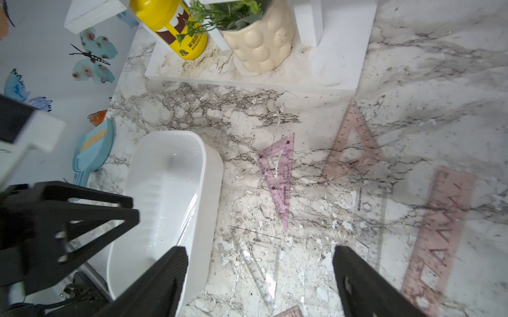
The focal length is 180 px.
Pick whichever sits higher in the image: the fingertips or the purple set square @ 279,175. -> the purple set square @ 279,175
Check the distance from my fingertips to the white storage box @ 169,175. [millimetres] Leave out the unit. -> 297
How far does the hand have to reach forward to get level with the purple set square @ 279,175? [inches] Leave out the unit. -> 6.4
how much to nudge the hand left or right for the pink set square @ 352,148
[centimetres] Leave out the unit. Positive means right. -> 12.4
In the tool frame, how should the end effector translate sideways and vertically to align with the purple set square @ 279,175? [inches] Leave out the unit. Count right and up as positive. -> (1.3, -2.0)
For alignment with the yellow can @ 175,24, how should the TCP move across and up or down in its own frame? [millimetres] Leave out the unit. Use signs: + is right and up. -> (-137, 141)
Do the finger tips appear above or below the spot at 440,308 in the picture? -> above
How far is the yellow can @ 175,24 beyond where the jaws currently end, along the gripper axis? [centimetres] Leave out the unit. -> 29.6
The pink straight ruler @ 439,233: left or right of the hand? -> right
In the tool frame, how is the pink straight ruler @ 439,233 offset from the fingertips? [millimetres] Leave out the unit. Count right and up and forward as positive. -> (189, -59, 70)
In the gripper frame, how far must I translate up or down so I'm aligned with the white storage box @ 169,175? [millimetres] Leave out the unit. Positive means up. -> -94
